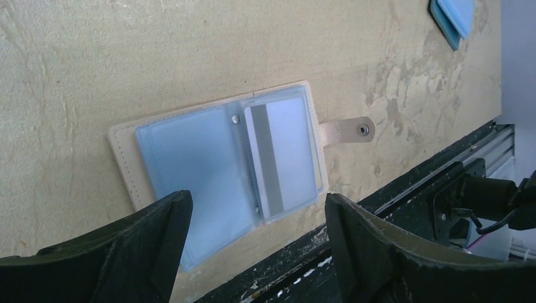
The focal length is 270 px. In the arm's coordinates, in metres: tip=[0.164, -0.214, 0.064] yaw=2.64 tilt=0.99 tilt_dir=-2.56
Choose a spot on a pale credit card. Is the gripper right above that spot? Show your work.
Pale credit card: at (284, 152)
Where the gripper would land: (218, 187)
Offset right in the image ≈ 0.053 m
Offset up in the image ≈ 0.024 m
Image right, in the arm's axes = (cos(yaw), sin(yaw)) = (cos(2.64), sin(2.64)) = (-0.877, 0.481)
Image up, in the arm's axes = (-sin(yaw), cos(yaw)) = (-0.481, -0.877)
Move = offset right × image right + offset up × image up = 0.053 × (-0.877, 0.481) + 0.024 × (-0.481, -0.877) = (-0.058, 0.004) m
Target = tip + move = (0.164, -0.214) + (-0.058, 0.004) = (0.106, -0.210) m
Length of the move = √((-0.058)² + 0.004²) = 0.058 m
Lined up (within 0.02 m)? 0.058 ≥ 0.02, so no
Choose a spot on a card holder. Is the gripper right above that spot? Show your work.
Card holder: at (190, 158)
Where the gripper would land: (218, 187)
Offset right in the image ≈ -0.021 m
Offset up in the image ≈ 0.020 m
Image right, in the arm's axes = (cos(yaw), sin(yaw)) = (cos(2.64), sin(2.64)) = (-0.877, 0.481)
Image up, in the arm's axes = (-sin(yaw), cos(yaw)) = (-0.481, -0.877)
Move = offset right × image right + offset up × image up = -0.021 × (-0.877, 0.481) + 0.020 × (-0.481, -0.877) = (0.009, -0.028) m
Target = tip + move = (0.164, -0.214) + (0.009, -0.028) = (0.173, -0.242) m
Length of the move = √(0.009² + (-0.028)²) = 0.029 m
Lined up (within 0.02 m)? 0.029 ≥ 0.02, so no
